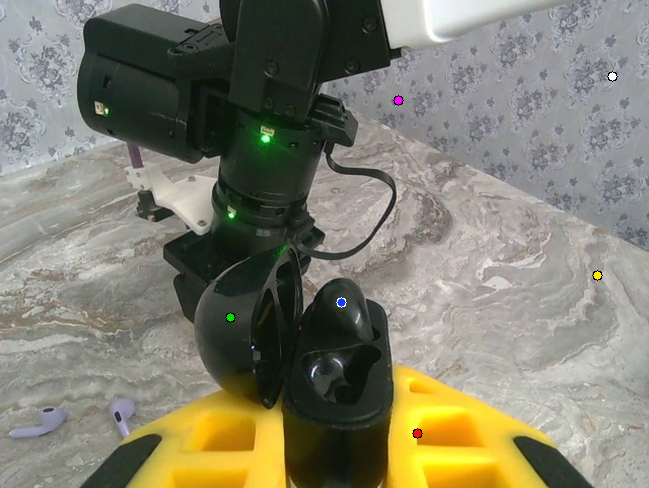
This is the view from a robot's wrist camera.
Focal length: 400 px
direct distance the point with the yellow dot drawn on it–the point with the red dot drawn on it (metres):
0.530
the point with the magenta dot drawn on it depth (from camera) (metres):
0.765
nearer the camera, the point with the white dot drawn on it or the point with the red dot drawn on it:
point with the red dot drawn on it
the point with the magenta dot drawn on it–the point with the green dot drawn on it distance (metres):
0.771
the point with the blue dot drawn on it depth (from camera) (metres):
0.087
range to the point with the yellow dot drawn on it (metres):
0.489
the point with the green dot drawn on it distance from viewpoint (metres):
0.066
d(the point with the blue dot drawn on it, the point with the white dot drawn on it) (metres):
0.650
